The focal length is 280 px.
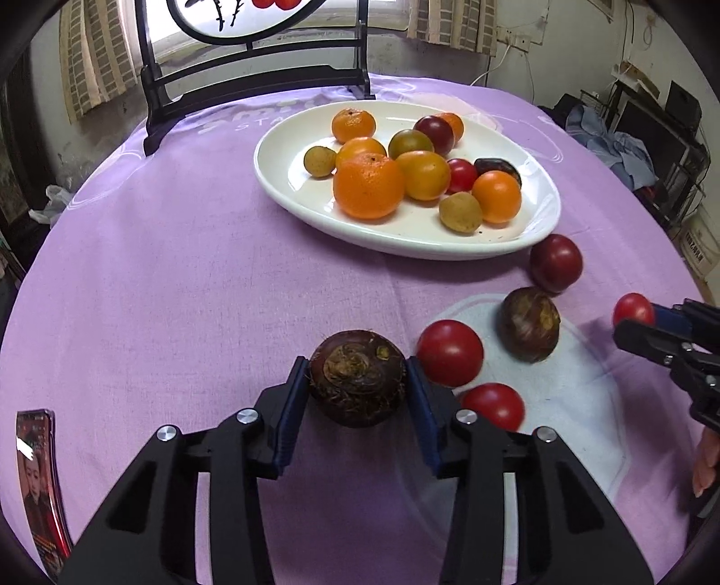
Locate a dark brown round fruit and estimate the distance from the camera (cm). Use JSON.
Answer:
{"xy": [357, 375], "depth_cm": 10.4}

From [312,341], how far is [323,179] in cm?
13.5

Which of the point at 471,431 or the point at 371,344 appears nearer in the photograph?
the point at 471,431

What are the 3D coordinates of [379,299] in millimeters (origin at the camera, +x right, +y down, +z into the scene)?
(13, 1, 150)

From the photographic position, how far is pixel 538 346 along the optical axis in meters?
0.119

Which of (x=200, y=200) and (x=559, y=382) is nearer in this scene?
(x=559, y=382)

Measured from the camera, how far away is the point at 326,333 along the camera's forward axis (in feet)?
0.456

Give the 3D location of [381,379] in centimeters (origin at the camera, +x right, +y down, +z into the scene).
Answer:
(1.0, 3.2, 10.4)

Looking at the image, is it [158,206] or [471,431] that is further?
[158,206]

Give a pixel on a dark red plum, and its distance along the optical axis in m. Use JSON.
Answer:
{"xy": [555, 263], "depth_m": 0.138}

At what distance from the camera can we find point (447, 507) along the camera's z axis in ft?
0.296

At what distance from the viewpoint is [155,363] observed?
0.123m

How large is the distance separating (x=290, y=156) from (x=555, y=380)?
25.8cm

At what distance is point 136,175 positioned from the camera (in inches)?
9.33

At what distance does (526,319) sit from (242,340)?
0.485 feet

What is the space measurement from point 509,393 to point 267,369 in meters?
0.112

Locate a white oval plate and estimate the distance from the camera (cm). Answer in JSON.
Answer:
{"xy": [405, 245], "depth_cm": 12.8}

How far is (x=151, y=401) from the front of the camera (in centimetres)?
11.0

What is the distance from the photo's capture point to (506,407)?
0.310ft

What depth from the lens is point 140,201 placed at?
0.672 feet

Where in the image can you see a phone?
(38, 485)
